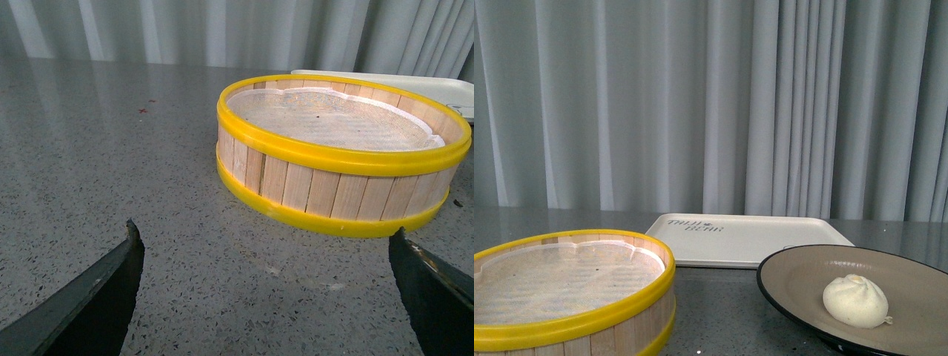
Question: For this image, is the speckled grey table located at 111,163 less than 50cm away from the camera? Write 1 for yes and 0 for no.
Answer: 1

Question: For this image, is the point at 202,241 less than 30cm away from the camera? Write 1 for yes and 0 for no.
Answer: 1

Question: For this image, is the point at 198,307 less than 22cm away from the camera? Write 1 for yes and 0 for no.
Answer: 1

